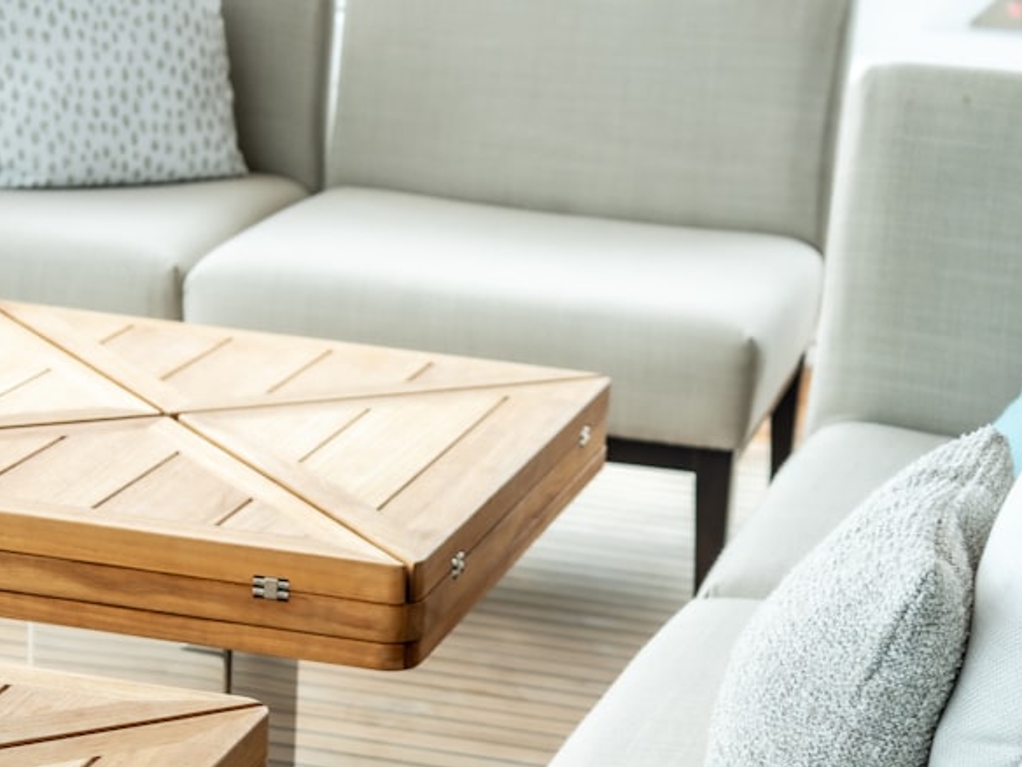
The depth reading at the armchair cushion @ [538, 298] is 3.1 m.
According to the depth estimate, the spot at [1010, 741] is 1.7 m from the camera.
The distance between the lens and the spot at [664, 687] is 2.1 m.
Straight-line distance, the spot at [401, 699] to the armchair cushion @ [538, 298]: 0.5 m.
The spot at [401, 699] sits 2.9 m from the camera.
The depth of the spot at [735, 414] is 3.0 m.
